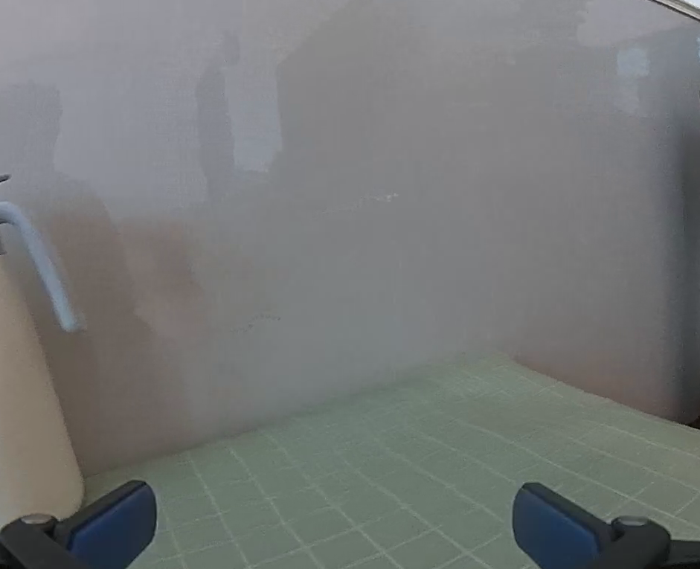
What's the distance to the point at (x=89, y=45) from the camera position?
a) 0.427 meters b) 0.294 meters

a

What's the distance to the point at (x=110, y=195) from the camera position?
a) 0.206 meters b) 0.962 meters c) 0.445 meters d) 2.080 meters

c

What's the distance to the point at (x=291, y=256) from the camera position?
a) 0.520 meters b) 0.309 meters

a

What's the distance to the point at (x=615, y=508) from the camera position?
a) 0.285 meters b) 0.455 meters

a

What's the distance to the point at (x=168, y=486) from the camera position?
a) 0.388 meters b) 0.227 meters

a

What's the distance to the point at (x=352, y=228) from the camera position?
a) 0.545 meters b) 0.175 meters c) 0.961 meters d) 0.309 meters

a

